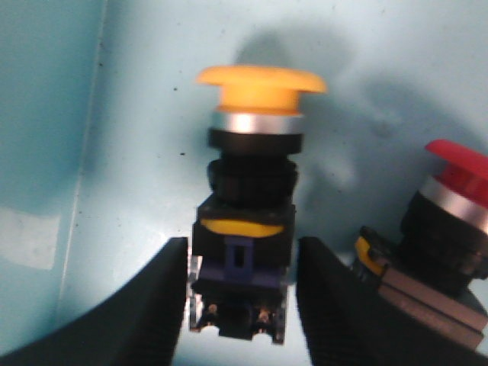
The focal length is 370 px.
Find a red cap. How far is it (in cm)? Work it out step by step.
Position in the image: (465, 175)
Edges: (451, 188), (469, 149)
Apparent size = sqrt((469 - 451)**2 + (188 - 149)**2) = 43 px
Actual size ~ 1.2 cm
Depth = focal length * actual size / apparent size = 370 * 1.2 / 43 = 10.3 cm
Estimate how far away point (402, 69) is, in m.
0.127
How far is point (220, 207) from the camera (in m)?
0.105
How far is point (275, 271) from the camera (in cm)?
10.6
